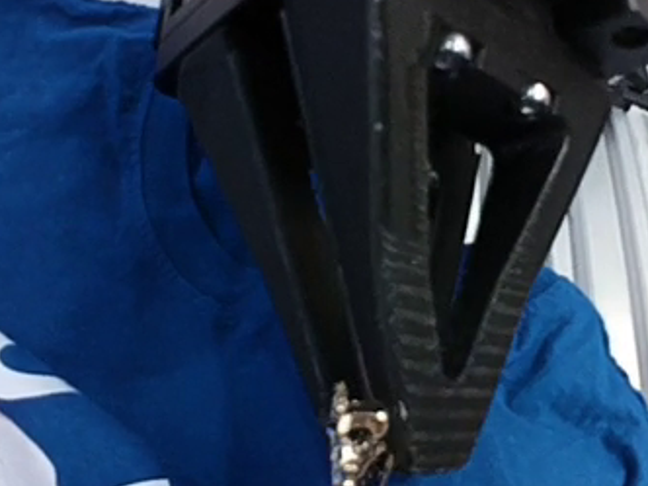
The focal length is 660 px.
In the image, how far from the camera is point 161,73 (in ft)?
0.41

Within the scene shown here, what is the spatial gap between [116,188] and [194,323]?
5.5 centimetres

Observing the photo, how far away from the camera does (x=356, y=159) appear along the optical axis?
0.09 meters

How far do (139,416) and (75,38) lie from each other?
14.8 centimetres

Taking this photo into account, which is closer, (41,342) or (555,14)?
(555,14)

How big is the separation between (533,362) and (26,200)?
0.17 metres

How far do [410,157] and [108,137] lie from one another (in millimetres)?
161

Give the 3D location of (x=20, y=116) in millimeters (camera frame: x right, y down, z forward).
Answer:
(-110, -45, 221)

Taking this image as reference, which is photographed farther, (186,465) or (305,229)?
(186,465)

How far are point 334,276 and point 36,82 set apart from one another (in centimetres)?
17.6

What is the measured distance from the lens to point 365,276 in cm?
8.9

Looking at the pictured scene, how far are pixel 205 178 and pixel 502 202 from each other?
0.409ft

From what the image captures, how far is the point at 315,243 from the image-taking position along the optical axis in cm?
10.8

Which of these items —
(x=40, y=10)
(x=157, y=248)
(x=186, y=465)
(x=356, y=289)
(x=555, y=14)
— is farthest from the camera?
(x=40, y=10)

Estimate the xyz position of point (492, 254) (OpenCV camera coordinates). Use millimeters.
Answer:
(29, 2, 110)

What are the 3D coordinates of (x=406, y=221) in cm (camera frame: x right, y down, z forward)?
(1.1, -0.3, 8.9)

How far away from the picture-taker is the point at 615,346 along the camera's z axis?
9.93 inches

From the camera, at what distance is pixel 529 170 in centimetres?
11.6

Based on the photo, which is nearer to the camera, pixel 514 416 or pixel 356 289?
pixel 356 289

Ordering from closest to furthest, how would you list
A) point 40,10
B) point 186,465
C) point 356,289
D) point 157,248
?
point 356,289 < point 186,465 < point 157,248 < point 40,10

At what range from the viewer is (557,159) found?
0.371 feet

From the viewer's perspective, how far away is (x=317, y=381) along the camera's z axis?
0.10m

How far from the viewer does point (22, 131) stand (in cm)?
21.7
